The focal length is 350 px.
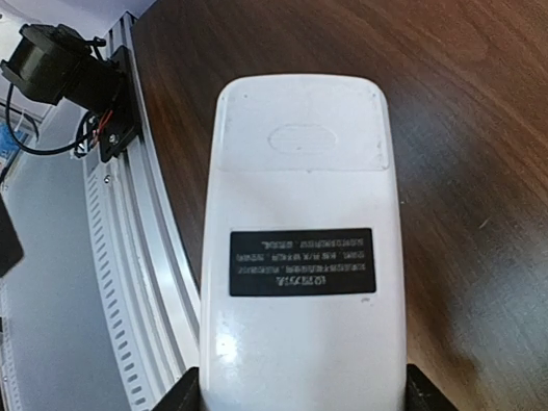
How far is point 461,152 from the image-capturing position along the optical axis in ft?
0.616

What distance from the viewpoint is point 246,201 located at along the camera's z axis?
0.306ft

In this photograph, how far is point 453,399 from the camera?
15.4 centimetres

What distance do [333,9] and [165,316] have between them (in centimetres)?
29.8

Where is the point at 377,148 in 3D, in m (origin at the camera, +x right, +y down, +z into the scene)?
(0.029, -0.016, 0.096)

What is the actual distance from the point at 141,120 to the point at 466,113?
33.0 cm

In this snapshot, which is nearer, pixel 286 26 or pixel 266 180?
pixel 266 180

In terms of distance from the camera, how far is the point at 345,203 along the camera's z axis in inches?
3.59

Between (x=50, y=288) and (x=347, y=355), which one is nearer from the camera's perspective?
(x=347, y=355)

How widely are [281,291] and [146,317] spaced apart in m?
0.247

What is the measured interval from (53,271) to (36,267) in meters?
0.070

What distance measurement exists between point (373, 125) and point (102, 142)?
1.259 feet

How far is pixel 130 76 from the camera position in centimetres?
41.9

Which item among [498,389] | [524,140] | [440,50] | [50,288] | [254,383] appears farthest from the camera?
[50,288]

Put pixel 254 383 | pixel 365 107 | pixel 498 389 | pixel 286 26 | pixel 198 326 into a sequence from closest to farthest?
1. pixel 254 383
2. pixel 365 107
3. pixel 498 389
4. pixel 198 326
5. pixel 286 26

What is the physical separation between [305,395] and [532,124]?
0.641 ft

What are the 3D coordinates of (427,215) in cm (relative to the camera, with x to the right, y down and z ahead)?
(8.9, 0.6, 19.1)

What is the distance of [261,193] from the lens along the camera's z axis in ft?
0.307

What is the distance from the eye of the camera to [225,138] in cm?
10.0

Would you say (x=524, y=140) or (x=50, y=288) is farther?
(x=50, y=288)

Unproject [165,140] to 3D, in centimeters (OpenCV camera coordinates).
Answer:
(-10.9, -6.4, 33.9)

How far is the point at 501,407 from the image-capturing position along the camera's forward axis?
13.9 centimetres

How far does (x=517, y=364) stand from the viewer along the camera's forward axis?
14.1 cm
